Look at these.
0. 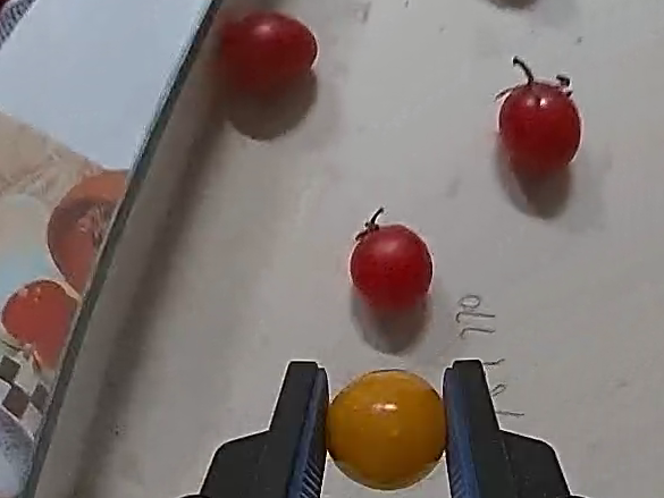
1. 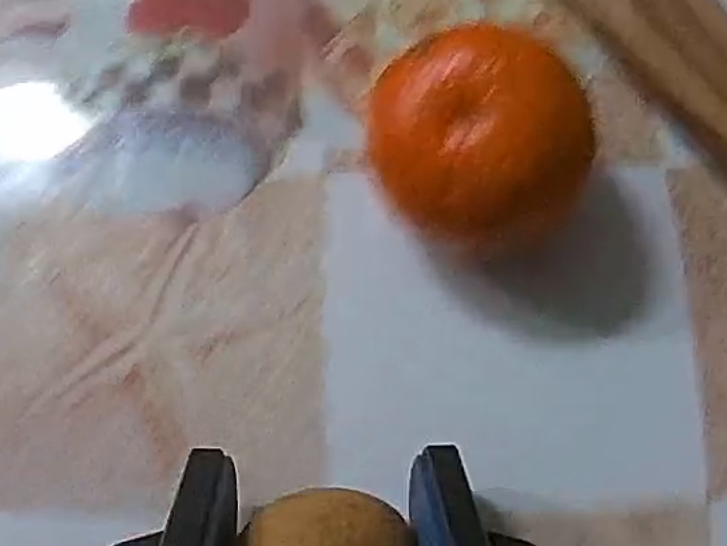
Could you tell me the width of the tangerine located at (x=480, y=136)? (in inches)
approximately 1.5in

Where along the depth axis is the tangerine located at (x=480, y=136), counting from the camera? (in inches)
approximately 4.8in

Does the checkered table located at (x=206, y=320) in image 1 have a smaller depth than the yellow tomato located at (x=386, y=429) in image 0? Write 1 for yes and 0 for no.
0

